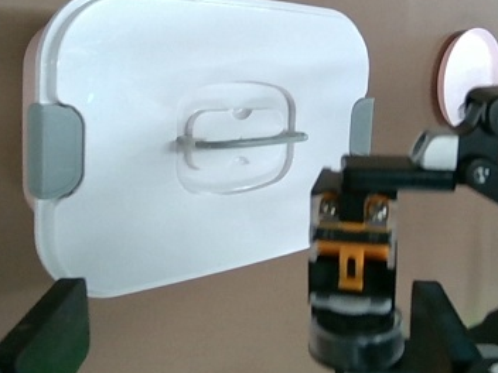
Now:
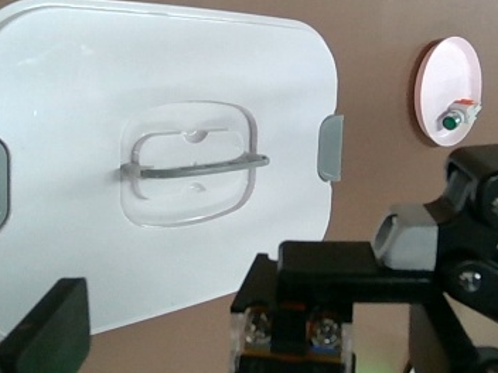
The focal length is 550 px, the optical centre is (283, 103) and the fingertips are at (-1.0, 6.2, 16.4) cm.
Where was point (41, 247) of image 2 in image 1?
[110, 207]
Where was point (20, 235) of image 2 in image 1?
[92, 195]
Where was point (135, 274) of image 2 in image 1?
[189, 236]
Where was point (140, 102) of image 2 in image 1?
[194, 81]
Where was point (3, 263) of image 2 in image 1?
[78, 219]
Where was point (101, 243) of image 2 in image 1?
[159, 207]
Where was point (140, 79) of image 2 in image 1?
[194, 61]
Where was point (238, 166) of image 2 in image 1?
[279, 140]
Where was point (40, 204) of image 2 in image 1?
[109, 169]
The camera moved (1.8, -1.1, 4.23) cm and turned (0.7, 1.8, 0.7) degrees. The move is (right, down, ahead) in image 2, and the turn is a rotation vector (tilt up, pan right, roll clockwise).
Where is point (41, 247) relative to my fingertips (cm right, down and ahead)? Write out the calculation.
Same point in image 1: (110, 207)
Lens distortion: small
With the camera's turn undone = (110, 207) rotated by (-0.7, -1.8, -0.7) degrees = (92, 217)
Shift in x = 92 - 41 = 51 px
Pixels from centre = 92 - 283 = -191 px
Depth = (focal length * move right - pixels from centre * move ahead) / shift = (550 * 1.8 - (-191) * 4.23) / 51 = (990 - (-807.93)) / 51 = 1797.93 / 51 = 35.3 cm
Right of the camera ~ -15.6 cm
Down from the camera ~ 9.4 cm
Offset = (right, down, depth) - fingertips = (-15.6, 9.4, 35.3) - (-1.0, 6.2, 16.4) = (-14.6, 3.2, 18.9) cm
Is that point where the fingertips would close? no
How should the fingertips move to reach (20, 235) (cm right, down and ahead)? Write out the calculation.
Same point in image 1: (92, 195)
Lens distortion: small
With the camera's turn undone = (92, 195) rotated by (-0.7, -1.8, -0.7) degrees = (73, 205)
Shift in x = 73 - 20 = 53 px
Pixels from centre = 73 - 283 = -210 px
Depth = (focal length * move right - pixels from centre * move ahead) / shift = (550 * 1.8 - (-210) * 4.23) / 53 = (990 - (-888.3)) / 53 = 1878.3 / 53 = 35.4 cm
Right of the camera = (x - centre x) * depth / focal length = (20 - 283) * 35.4 / 550 = -16.9 cm
Down from the camera = (y - centre y) * depth / focal length = (235 - 103) * 35.4 / 550 = 8.5 cm
Offset = (right, down, depth) - fingertips = (-16.9, 8.5, 35.4) - (-1.0, 6.2, 16.4) = (-15.9, 2.3, 19.0) cm
Is that point where the fingertips would close? no
